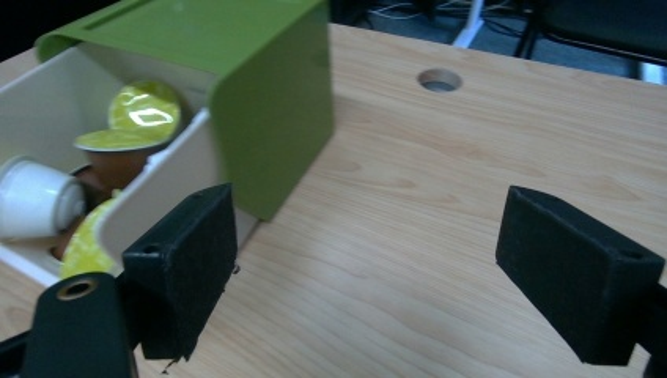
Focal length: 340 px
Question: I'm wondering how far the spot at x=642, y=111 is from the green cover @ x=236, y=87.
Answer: 15.5 inches

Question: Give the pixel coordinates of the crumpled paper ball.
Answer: crumpled paper ball not visible

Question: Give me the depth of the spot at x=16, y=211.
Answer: 7.4 inches

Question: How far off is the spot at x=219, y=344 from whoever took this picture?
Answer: 8.3 inches

